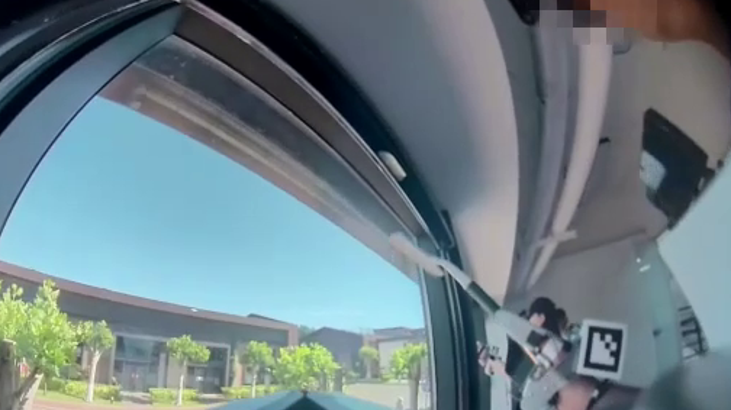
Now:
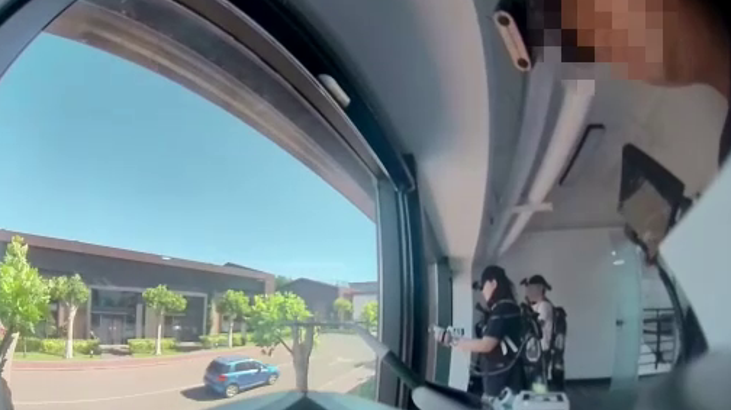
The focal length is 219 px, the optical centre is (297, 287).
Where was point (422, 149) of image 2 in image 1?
[456, 204]
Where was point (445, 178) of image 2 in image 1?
[478, 227]
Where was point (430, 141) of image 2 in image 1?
[462, 195]
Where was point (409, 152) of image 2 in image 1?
[444, 209]
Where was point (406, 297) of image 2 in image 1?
[459, 355]
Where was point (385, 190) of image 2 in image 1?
[425, 248]
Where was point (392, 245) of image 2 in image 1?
[439, 303]
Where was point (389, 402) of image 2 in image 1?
out of view
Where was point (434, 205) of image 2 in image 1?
[466, 253]
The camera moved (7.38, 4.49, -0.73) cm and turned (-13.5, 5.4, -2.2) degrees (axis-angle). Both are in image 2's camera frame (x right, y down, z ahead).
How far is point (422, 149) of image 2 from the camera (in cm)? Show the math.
In image 1: (456, 204)
Lens distortion: too large to triangulate
Estimated depth ≈ 53.5 cm
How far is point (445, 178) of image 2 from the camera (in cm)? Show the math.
In image 1: (478, 227)
Lens distortion: too large to triangulate
Estimated depth ≈ 64.8 cm
